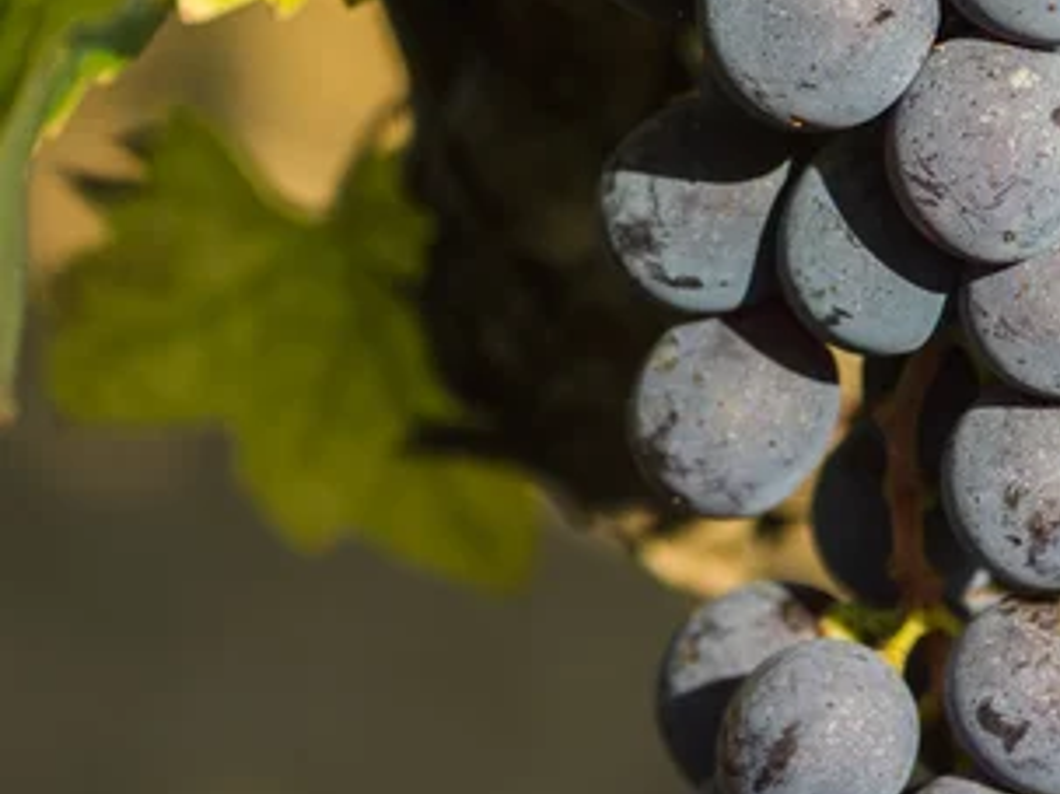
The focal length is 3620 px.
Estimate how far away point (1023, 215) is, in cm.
22.8
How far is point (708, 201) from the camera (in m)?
0.247
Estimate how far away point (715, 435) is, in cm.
24.8
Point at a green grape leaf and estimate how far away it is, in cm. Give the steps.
Pixel: (285, 355)
Opposite edges: (103, 194), (526, 571)
Apparent size = sqrt((526 - 103)^2 + (571 - 194)^2) = 567 px
Actual size ≈ 6.0 cm
Distance = focal length * actual size / apparent size = 3620 * 6.0 / 567 = 38.3 cm
